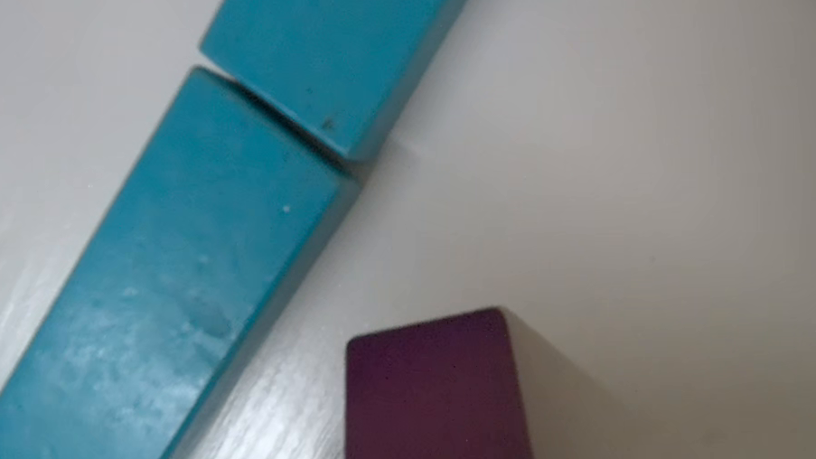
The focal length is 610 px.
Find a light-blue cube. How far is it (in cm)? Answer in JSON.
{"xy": [231, 203], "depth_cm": 9.9}
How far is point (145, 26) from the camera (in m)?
0.107
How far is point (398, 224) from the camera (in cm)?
11.0
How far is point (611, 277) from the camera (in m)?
0.108
